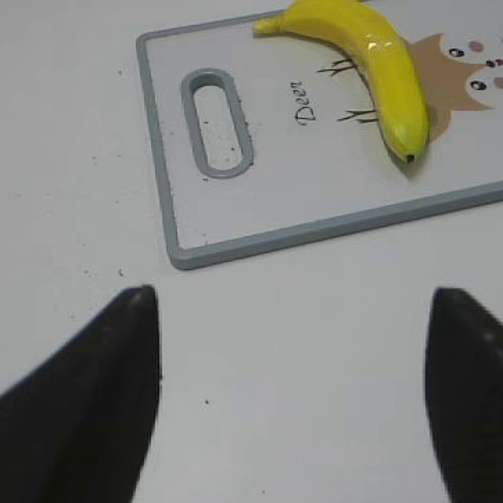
In this image, how far are the gripper's fingertips from the banana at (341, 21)? Give it in cm.
Approximately 40.2 cm.

